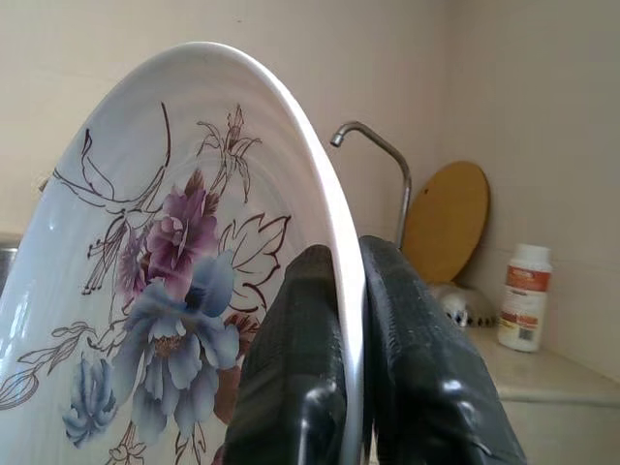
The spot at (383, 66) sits 36.9 inches from the camera.
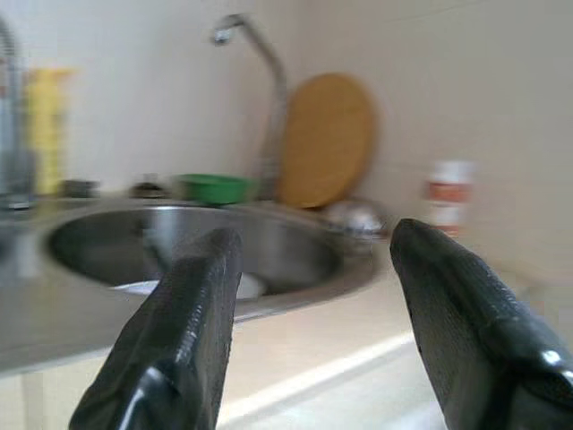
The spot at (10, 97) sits 18.2 inches from the camera.
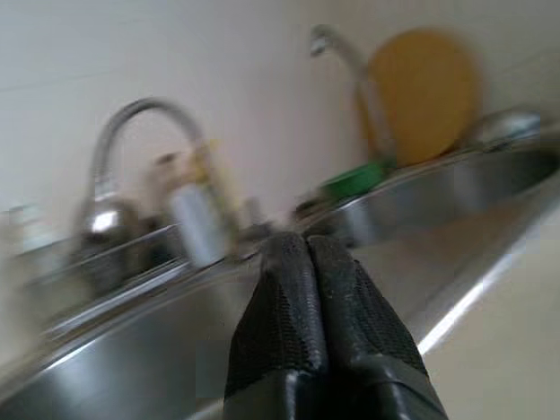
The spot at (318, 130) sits 32.3 inches from the camera.
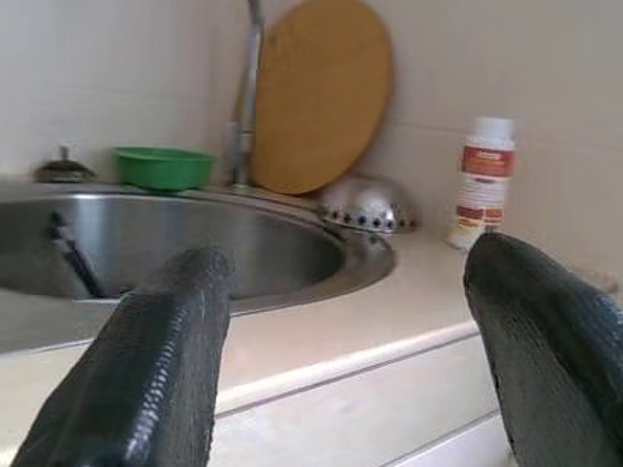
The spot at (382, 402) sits 12.2 inches from the camera.
